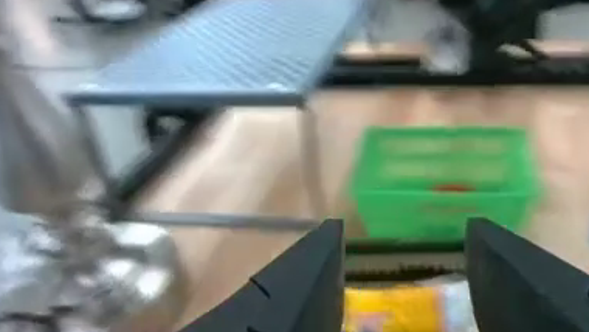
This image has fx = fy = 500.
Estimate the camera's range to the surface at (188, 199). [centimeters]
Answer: Roughly 53.7 cm.
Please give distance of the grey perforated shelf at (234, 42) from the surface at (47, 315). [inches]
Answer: Roughly 11.8 in.
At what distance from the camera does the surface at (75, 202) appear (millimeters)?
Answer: Roughly 358 mm.
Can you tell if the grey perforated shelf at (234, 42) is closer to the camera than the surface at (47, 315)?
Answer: No.
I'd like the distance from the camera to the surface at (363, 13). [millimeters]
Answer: Roughly 593 mm.
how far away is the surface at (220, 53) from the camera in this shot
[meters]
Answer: Roughly 0.501 m.
